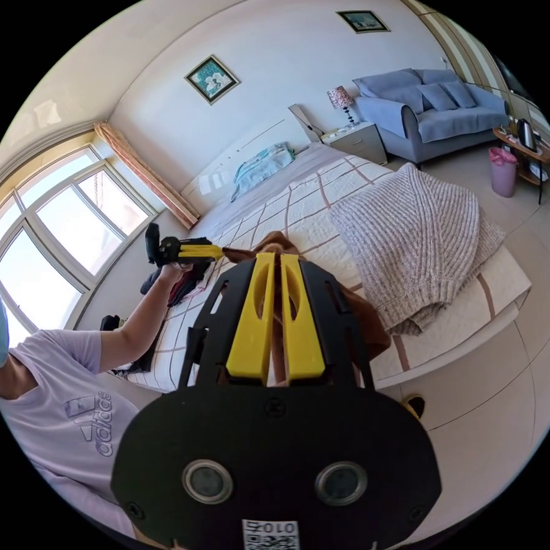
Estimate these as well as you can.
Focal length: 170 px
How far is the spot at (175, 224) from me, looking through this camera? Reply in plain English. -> About 213 cm from the camera.
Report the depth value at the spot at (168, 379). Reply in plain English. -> Looks like 56 cm.
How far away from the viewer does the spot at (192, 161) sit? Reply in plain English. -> That's 193 cm.
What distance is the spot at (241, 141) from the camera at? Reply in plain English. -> 178 cm, roughly.
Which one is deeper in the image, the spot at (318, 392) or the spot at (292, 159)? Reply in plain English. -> I'd go with the spot at (292, 159).
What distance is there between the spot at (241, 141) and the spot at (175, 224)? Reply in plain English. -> Close to 141 cm.
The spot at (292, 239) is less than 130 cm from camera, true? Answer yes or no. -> yes
